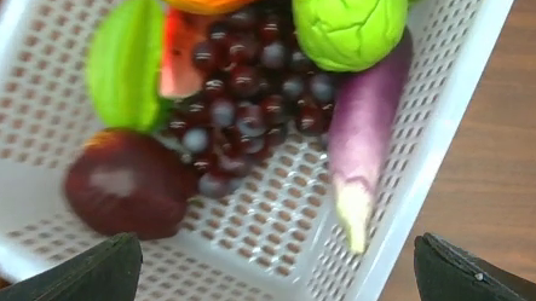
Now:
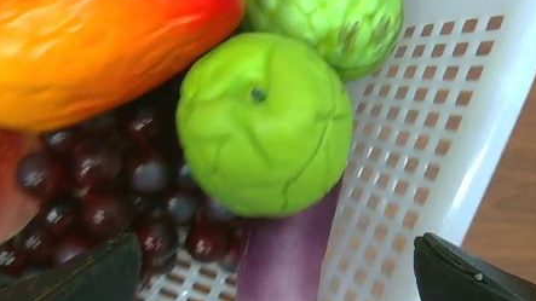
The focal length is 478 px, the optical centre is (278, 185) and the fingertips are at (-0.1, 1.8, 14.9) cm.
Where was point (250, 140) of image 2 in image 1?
out of view
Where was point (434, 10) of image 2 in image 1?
out of view
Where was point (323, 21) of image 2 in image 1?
out of view
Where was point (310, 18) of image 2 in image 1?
out of view
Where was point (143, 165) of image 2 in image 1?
[269, 45]
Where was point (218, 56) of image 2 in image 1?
out of view
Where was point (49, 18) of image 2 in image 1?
out of view
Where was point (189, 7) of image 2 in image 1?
out of view
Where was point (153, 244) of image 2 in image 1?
[273, 108]
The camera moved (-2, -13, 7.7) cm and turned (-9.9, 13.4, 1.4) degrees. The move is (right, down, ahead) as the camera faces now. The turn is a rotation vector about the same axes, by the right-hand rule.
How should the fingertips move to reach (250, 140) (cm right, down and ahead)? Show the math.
Match in image 1: out of view, so can't triangulate
Depth by eye ≈ 15.5 cm
Right of the camera = (x - centre x) · depth / focal length = (250 - 278) · 15.5 / 478 = -0.9 cm
Down from the camera = (y - centre y) · depth / focal length = (140 - 185) · 15.5 / 478 = -1.5 cm
From the fingertips = (right, down, depth) - fingertips = (-0.9, -1.5, 15.5) - (-0.1, 1.8, 14.9) = (-0.8, -3.3, 0.6) cm
Between the fingers? no
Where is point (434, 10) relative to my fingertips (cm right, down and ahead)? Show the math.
Match in image 1: out of view, so can't triangulate
Depth by eye ≈ 21.7 cm
Right of the camera = (x - centre x) · depth / focal length = (434 - 278) · 21.7 / 478 = 7.1 cm
Down from the camera = (y - centre y) · depth / focal length = (10 - 185) · 21.7 / 478 = -7.9 cm
From the fingertips = (right, down, depth) - fingertips = (7.1, -7.9, 21.7) - (-0.1, 1.8, 14.9) = (7.2, -9.7, 6.8) cm
Between the fingers? no
